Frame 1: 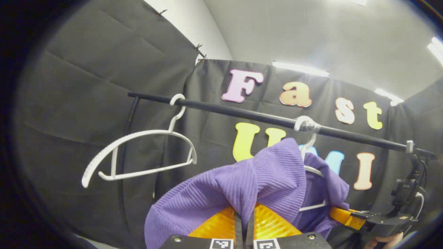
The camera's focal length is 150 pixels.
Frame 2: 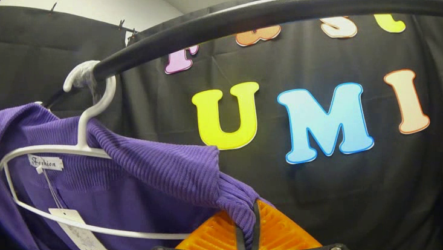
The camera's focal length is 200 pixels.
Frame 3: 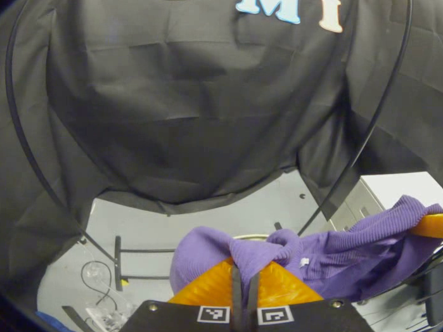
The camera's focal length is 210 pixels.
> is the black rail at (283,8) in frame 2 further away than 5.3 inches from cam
No
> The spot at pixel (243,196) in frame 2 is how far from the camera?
~5.2 inches
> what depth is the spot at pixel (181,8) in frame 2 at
~95.4 inches
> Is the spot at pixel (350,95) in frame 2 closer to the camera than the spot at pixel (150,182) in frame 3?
Yes
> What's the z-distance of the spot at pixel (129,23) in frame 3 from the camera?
~21.8 inches
